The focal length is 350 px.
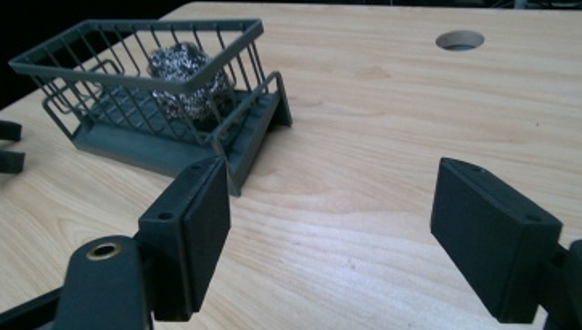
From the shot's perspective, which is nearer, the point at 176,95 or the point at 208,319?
the point at 208,319

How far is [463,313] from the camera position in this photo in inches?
7.10

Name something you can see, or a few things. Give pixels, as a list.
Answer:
- scourer (184, 76)
- basket (229, 65)

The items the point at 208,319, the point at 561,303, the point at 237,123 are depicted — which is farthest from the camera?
the point at 237,123

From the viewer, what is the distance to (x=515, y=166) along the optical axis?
24.0cm

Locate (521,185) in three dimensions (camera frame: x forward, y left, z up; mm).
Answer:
(228, -155, -14)

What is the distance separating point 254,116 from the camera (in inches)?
11.75

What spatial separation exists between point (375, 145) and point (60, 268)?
0.264 m

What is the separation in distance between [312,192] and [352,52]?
0.724 feet

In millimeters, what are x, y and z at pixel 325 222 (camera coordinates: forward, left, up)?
(243, -24, -40)

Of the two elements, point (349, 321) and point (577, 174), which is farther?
point (577, 174)

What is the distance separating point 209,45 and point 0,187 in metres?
0.309

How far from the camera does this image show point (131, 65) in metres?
0.530

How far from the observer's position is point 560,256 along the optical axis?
66 millimetres

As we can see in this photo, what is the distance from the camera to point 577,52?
319 mm

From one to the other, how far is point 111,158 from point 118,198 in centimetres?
6.4

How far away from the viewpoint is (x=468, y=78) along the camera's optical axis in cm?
32.7

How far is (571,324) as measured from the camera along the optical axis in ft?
0.196
